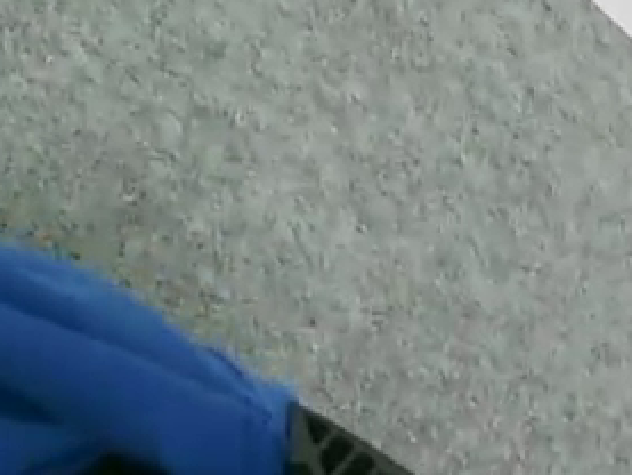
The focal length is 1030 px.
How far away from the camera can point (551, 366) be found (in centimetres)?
37.1

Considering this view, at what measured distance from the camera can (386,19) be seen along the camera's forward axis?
14.16 inches

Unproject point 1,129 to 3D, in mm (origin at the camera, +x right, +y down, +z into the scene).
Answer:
(-76, -26, 250)

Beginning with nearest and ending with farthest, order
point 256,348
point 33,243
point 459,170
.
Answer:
1. point 33,243
2. point 256,348
3. point 459,170

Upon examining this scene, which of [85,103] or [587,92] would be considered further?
[587,92]

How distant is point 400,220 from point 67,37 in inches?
4.87

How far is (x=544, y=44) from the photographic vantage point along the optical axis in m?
0.425

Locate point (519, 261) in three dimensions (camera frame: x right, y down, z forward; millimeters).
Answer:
(74, 9, 374)

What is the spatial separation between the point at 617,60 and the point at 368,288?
0.209 m

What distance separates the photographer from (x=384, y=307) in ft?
1.056

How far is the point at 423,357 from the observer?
328mm

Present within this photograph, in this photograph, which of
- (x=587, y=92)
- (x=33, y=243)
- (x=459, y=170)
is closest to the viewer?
(x=33, y=243)

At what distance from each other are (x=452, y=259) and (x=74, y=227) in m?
0.142

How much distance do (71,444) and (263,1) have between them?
223 mm

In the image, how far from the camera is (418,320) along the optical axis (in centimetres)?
33.1

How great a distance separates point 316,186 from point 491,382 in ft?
0.305

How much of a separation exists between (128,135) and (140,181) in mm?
13

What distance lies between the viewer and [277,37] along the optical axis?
321 millimetres

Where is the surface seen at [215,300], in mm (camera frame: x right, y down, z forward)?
(-27, 17, 280)

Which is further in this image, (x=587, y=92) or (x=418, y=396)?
(x=587, y=92)

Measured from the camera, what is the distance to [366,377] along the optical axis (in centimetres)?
30.9

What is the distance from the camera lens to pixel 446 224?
0.352 metres
